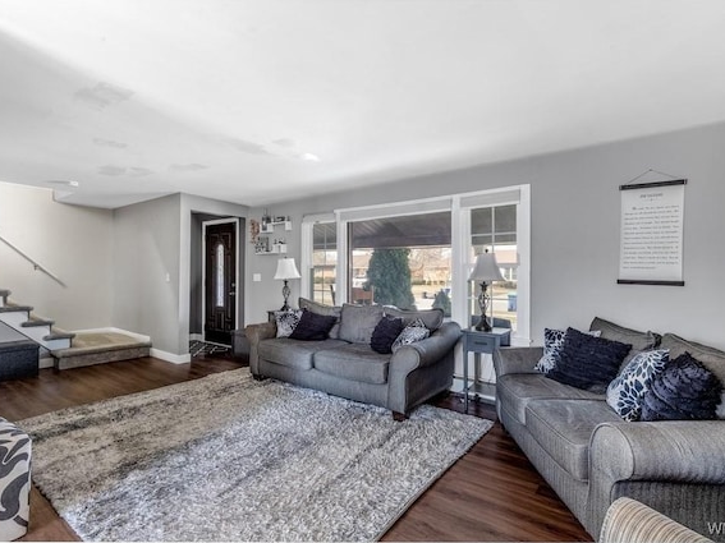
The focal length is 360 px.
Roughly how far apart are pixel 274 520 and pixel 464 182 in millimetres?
3270

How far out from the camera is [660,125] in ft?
8.32

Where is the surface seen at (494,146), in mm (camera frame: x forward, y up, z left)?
(3016, 1066, -1126)

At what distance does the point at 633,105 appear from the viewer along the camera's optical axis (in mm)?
2234

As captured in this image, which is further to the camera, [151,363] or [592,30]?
[151,363]

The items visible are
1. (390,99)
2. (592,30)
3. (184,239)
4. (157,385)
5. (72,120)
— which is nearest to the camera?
(592,30)

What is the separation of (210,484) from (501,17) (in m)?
2.78

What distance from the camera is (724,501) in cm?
141

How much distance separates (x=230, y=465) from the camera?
90.3 inches

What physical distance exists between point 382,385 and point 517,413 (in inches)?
44.3

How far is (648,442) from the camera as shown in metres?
1.41

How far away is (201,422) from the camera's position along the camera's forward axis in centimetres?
296

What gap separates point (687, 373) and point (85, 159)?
483cm

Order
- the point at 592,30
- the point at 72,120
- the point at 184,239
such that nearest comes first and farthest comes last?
the point at 592,30
the point at 72,120
the point at 184,239

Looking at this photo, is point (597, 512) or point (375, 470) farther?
point (375, 470)

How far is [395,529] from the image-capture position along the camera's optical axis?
68.3 inches

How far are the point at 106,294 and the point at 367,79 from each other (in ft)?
21.1

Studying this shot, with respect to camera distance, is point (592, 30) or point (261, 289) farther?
point (261, 289)

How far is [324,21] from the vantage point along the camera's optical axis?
60.0 inches

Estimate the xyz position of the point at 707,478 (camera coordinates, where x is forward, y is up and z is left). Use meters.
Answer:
(1.38, -0.83, -1.38)

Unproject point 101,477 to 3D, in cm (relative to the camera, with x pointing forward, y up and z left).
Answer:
(217, -121, 153)

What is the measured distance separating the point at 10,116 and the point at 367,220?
320 cm

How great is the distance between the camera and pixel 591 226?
2.99 m
